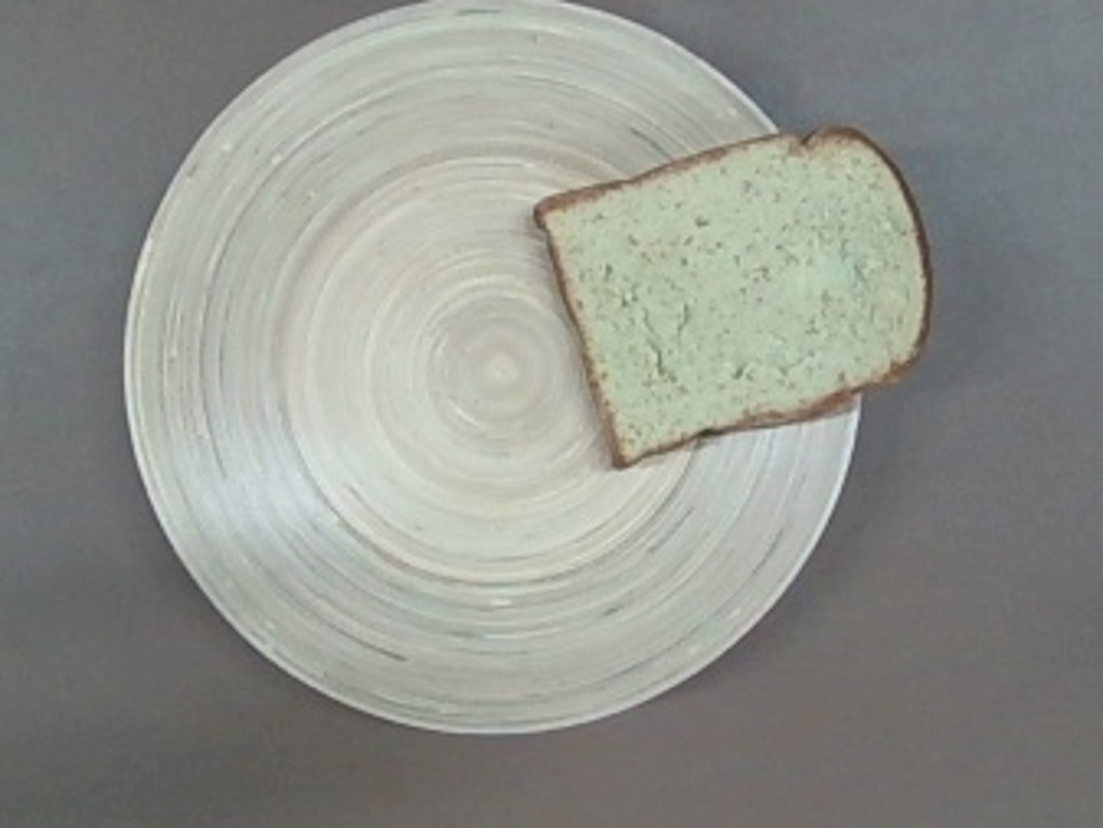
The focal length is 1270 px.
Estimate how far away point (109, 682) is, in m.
0.587
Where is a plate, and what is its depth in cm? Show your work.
Pixel: (364, 420)
Edge pixels: (367, 18), (588, 720)
Size in the image = √((588 - 367)² + (720 - 18)²) = 736 px
Physical size ≈ 30.3 cm
Depth = focal length × physical size / size in the image = 1270 × 30.3 / 736 = 52.3 cm
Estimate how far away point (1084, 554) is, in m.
0.560
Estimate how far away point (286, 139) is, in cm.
51.6
